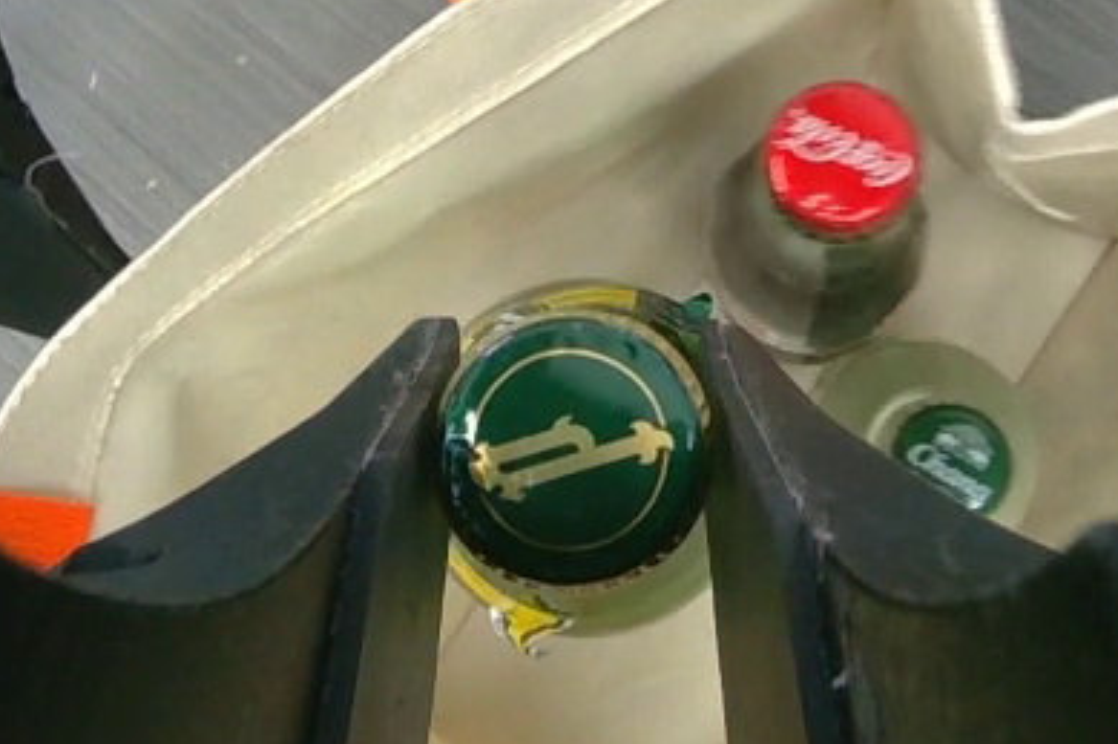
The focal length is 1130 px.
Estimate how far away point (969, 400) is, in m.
0.259
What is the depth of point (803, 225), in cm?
19.3
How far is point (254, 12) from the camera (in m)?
0.483
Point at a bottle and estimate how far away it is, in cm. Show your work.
Pixel: (573, 458)
Edges: (441, 466), (708, 466)
Span in pixels = 708 - 441 = 267 px
Actual span: about 2.6 cm
Depth = focal length * actual span / span in pixels = 1130 * 2.6 / 267 = 11.0 cm
